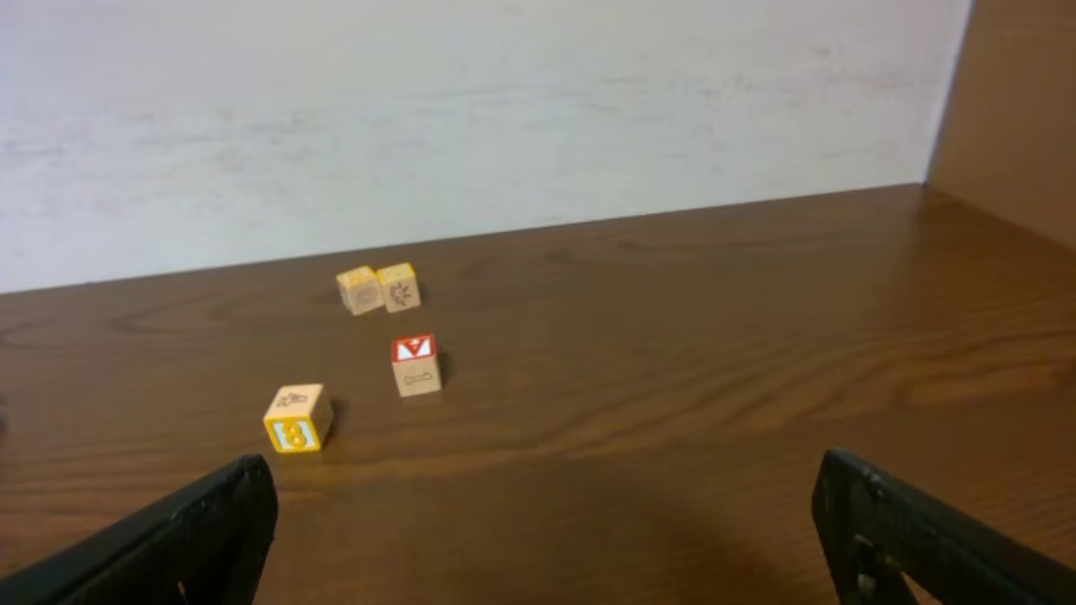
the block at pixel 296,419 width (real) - 41 mm.
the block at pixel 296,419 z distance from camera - 333 mm.
